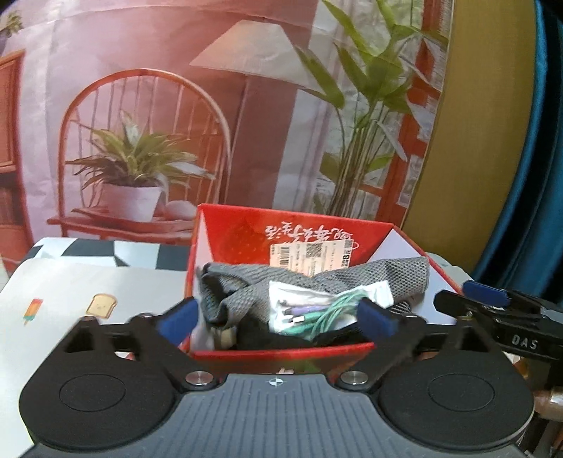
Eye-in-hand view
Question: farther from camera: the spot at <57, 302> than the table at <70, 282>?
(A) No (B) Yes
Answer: A

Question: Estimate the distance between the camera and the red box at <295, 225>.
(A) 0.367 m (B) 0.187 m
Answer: A

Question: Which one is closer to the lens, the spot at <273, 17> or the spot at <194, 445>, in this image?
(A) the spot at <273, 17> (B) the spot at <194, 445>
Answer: B

